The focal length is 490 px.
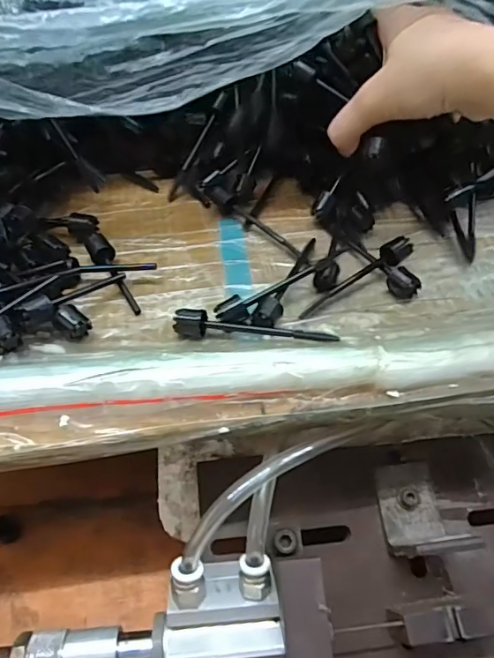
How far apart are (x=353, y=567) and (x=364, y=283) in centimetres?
16.8

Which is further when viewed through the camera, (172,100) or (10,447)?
(172,100)

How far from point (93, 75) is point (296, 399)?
7.85 inches

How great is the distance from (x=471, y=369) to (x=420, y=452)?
0.290ft

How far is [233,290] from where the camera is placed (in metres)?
0.297

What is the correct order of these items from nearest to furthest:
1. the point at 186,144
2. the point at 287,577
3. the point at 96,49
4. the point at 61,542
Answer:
the point at 287,577
the point at 96,49
the point at 61,542
the point at 186,144

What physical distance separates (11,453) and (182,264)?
0.146m

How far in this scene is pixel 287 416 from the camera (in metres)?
0.239

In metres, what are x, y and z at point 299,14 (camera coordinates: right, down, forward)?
(0.029, -0.173, 0.271)

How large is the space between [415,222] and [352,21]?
131mm

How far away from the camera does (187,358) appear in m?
0.242

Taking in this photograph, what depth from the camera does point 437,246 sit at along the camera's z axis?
327 mm

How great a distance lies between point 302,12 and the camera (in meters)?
0.271

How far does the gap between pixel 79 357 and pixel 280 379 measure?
102mm

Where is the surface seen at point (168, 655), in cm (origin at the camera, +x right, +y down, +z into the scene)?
(-3.3, 13.9, 21.1)

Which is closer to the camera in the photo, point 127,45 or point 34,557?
point 127,45

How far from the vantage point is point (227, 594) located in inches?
9.11

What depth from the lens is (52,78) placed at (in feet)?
0.838

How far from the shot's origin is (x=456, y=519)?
11.75 inches

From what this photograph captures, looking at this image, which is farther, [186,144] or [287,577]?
[186,144]

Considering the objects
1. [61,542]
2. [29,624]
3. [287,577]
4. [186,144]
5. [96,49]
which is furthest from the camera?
[186,144]

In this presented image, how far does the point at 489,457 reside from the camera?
312mm

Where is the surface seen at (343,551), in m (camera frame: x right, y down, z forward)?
(0.056, 0.130, 0.289)
